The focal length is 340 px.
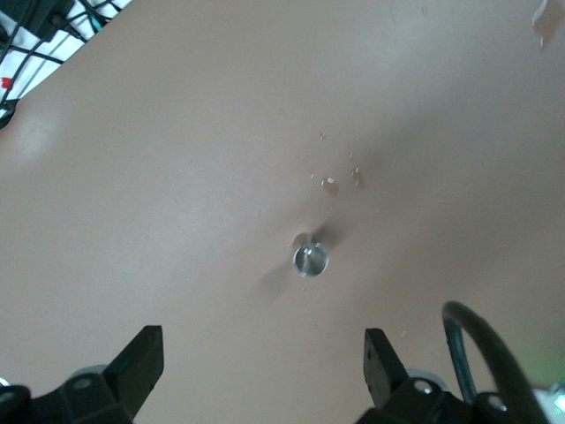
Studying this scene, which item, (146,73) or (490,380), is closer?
(146,73)

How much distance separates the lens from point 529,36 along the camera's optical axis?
0.57 m

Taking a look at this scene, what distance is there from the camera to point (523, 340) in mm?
625

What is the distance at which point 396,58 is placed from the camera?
22.35 inches

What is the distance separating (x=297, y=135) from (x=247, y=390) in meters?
0.47

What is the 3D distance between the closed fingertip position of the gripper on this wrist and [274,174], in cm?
44.1

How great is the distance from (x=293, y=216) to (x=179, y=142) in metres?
0.23

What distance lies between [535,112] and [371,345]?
638mm

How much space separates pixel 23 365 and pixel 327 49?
771 mm

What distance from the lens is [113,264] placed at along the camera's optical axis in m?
0.60

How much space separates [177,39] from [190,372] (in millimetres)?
578

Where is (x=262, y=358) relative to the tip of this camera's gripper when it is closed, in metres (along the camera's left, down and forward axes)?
(0.031, 0.196, 0.456)

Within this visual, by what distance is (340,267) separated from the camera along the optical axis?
23.78 inches

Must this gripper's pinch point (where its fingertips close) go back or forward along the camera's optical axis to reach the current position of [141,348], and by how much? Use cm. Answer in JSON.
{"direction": "back", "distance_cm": 3.5}

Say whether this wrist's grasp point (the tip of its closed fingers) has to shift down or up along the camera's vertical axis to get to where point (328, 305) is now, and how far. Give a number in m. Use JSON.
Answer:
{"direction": "down", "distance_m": 0.097}

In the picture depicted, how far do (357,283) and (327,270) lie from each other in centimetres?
5.9

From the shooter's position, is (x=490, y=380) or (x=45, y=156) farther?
(x=490, y=380)

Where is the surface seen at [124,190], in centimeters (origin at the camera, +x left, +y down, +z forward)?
(27.5, -4.4, 58.2)

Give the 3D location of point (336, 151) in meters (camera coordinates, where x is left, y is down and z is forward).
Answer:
(-0.088, -0.109, 0.582)

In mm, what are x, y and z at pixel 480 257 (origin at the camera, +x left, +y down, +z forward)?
(-349, 74, 607)

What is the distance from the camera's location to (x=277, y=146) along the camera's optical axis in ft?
1.90

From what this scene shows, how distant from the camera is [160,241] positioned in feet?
1.95

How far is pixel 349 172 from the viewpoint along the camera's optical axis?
0.59m

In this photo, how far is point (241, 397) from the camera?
0.63 m

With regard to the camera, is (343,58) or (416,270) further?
(416,270)
